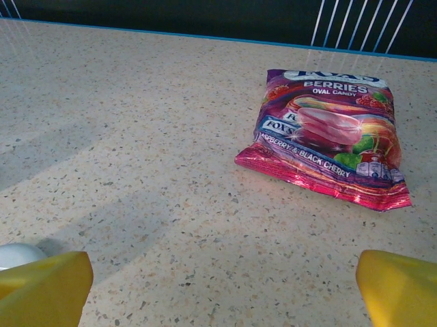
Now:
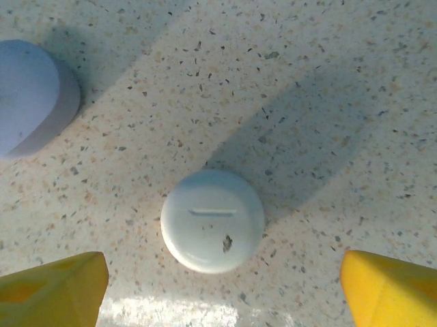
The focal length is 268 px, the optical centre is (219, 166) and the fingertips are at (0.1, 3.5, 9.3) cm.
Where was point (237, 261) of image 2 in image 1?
out of view
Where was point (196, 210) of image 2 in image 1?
out of view
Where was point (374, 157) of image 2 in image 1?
[164, 250]
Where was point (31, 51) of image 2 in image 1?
out of view
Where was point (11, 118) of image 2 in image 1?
out of view
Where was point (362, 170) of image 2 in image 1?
[153, 260]
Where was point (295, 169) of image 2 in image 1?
[99, 256]
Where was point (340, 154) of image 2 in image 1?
[137, 247]
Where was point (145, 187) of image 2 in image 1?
out of view
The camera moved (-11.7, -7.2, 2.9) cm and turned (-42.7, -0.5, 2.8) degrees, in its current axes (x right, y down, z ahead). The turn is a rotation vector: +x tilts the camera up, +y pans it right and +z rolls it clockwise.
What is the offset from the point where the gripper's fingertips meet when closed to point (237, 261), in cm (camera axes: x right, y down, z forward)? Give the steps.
Match in image 1: out of view, so can't triangulate
Depth by eye ≈ 12.2 cm
Right of the camera = (x - centre x) * depth / focal length = (237 - 219) * 12.2 / 268 = 0.8 cm
Down from the camera = (y - centre y) * depth / focal length = (261 - 166) * 12.2 / 268 = 4.3 cm
Offset = (right, down, depth) - fingertips = (0.8, 4.3, 12.2) - (0.1, 3.5, 9.3) = (0.7, 0.8, 2.9) cm
Would the fingertips close on that exact spot? no
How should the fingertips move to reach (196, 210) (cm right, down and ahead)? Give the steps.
Match in image 1: out of view, so can't triangulate
Depth by eye ≈ 12.2 cm
Right of the camera = (x - centre x) * depth / focal length = (196 - 219) * 12.2 / 268 = -1.0 cm
Down from the camera = (y - centre y) * depth / focal length = (210 - 166) * 12.2 / 268 = 2.0 cm
Offset = (right, down, depth) - fingertips = (-1.0, 2.0, 12.2) - (0.1, 3.5, 9.3) = (-1.1, -1.5, 2.9) cm
Would the fingertips close on that exact spot? no
